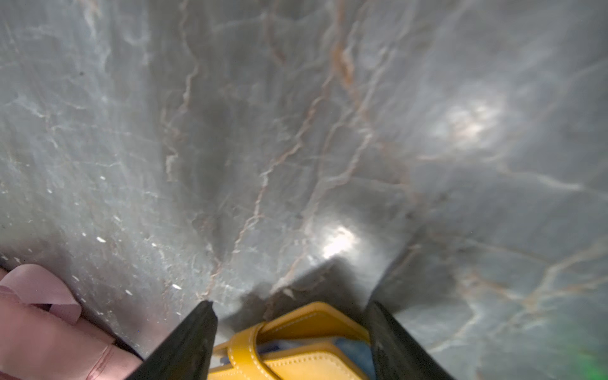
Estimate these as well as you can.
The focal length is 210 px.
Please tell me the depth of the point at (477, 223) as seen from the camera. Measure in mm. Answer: 64 mm.
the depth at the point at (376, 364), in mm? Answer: 84 mm.
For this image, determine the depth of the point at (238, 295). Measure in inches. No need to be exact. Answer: 5 in.
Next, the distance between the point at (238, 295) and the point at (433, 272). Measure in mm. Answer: 97 mm.
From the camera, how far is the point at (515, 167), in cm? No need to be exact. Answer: 6 cm.
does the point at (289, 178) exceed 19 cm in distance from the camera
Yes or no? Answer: No.
